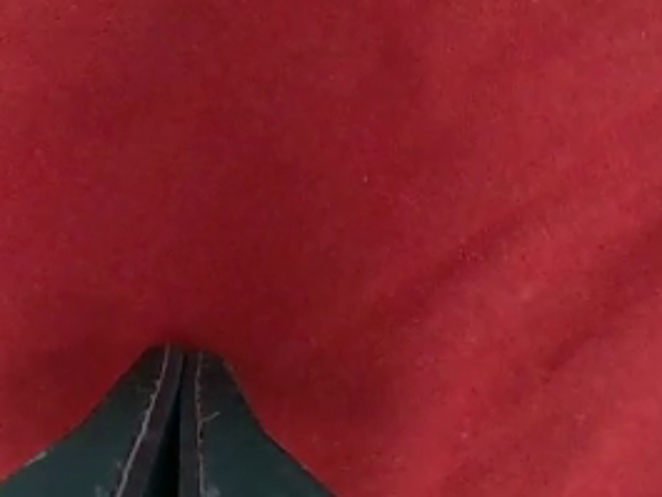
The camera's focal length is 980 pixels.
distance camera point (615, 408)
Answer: roughly 15.6 centimeters
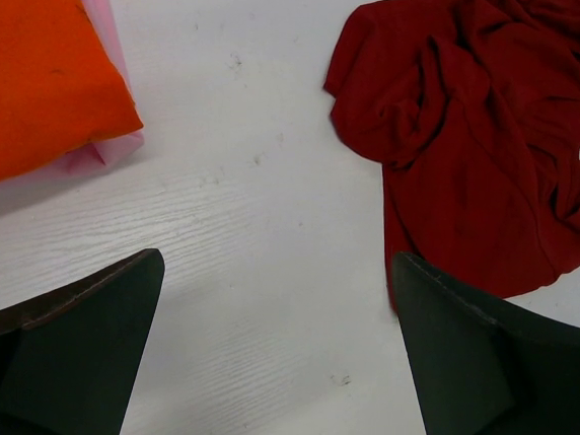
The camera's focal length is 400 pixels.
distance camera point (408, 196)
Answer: roughly 34.9 centimeters
